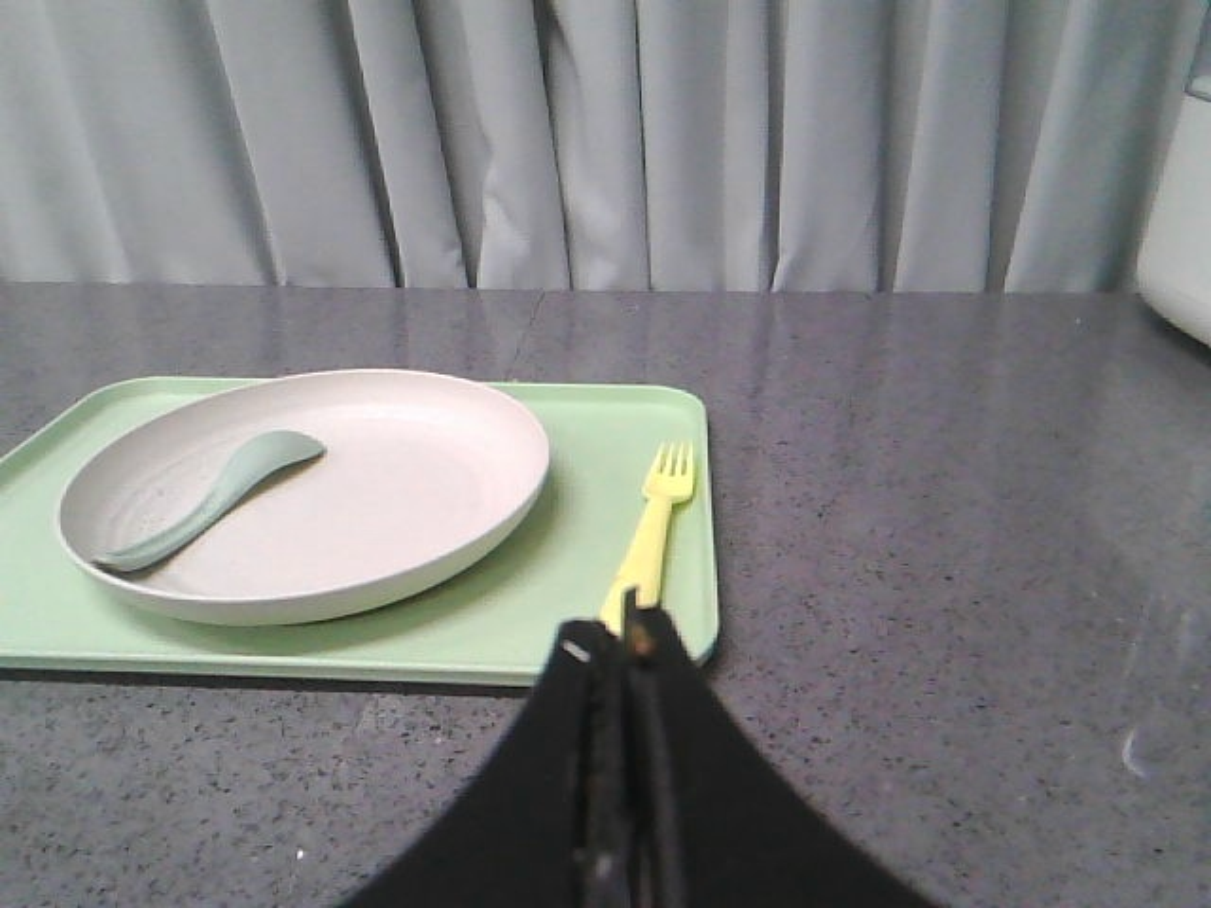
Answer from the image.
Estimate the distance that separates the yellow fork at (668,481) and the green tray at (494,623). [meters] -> Around 0.14 metres
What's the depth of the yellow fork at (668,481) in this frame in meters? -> Around 0.49 metres
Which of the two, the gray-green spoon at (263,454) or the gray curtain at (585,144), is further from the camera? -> The gray curtain
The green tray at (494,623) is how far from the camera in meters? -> Around 0.39 metres
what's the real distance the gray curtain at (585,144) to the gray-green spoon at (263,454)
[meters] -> Around 0.41 metres
